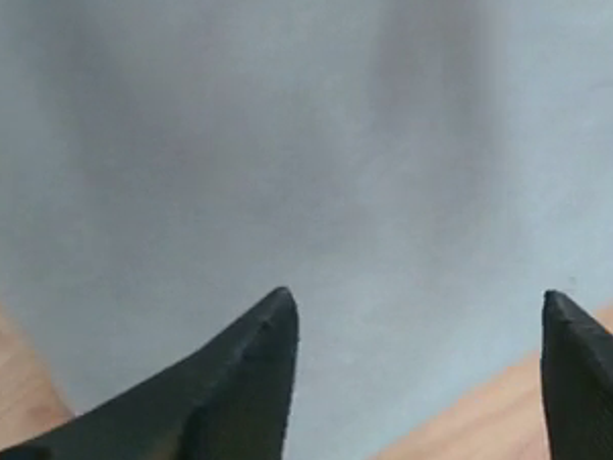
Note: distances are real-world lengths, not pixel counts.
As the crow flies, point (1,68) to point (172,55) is 40 millimetres.
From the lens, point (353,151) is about 228 millimetres away.
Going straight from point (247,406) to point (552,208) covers 155 millimetres.
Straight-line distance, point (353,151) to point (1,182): 91 millimetres.
